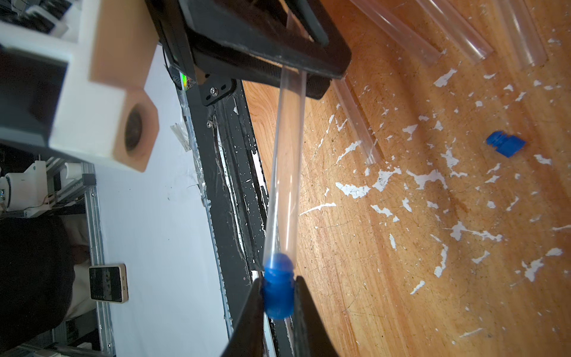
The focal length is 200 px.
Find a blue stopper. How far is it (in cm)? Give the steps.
Position in the image: (277, 293)
Opposite edges: (263, 286), (294, 286)
Span in the image = 294 - 263 = 31 px
Actual span ≈ 1.3 cm
Depth = focal length × actual span / span in the image = 200 × 1.3 / 31 = 8.4 cm
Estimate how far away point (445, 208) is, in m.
0.200
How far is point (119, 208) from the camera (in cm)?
47.4
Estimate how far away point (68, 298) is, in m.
0.582
